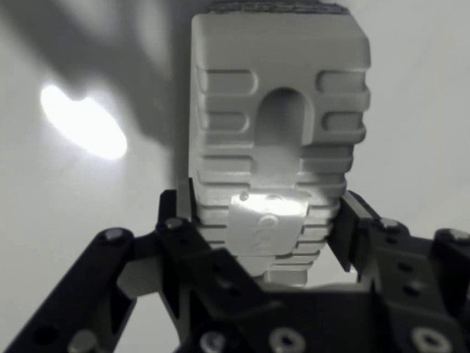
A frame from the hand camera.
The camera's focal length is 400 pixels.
Input: Do you know how wide the glossy label located at <269, 232> is?
a. 1.5 centimeters
b. 5.4 centimeters
c. 2.9 centimeters
Output: c.
Input: Estimate the distance from the camera to the glossy label located at <269, 232>.
a. 15.5 centimeters
b. 31.9 centimeters
Output: a.
Input: From the camera, how far is the eraser located at <277, 132>?
a. 23.8 centimeters
b. 7.7 centimeters
c. 4.4 centimeters
d. 13.6 centimeters
Output: d.
